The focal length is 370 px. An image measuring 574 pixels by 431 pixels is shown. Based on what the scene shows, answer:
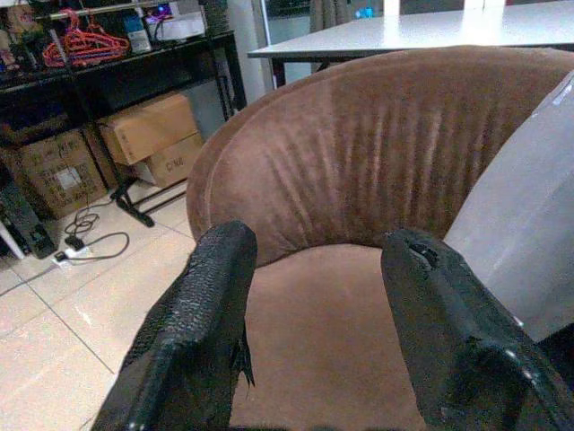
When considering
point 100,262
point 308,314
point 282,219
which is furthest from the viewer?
point 100,262

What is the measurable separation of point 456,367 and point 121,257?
5.369 ft

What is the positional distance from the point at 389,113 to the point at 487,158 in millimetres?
187

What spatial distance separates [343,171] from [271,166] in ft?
0.465

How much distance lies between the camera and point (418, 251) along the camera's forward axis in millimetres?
80

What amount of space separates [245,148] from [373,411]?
48.7 cm

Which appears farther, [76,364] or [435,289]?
[76,364]

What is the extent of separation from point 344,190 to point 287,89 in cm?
24.0

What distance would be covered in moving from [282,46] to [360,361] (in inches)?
35.20

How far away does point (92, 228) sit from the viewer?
1744 millimetres

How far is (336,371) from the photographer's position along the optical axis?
0.501 m

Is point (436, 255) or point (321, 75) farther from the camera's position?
point (321, 75)

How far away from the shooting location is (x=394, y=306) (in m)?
0.091

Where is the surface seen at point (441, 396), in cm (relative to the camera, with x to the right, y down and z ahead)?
(2.8, 3.3, 6.7)

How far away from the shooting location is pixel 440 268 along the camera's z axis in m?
0.073

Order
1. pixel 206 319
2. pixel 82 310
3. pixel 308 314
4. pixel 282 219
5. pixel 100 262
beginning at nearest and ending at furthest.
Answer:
pixel 206 319, pixel 308 314, pixel 282 219, pixel 82 310, pixel 100 262

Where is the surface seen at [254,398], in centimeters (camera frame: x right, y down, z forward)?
(-5.0, 24.8, 49.3)

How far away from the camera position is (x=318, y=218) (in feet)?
2.488

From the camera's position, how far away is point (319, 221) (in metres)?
0.762

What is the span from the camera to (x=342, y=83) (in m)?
0.717

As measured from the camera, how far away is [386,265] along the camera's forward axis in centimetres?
10.0

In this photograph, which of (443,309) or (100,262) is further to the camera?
(100,262)

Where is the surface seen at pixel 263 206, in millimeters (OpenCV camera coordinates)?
(-55, -17, 719)
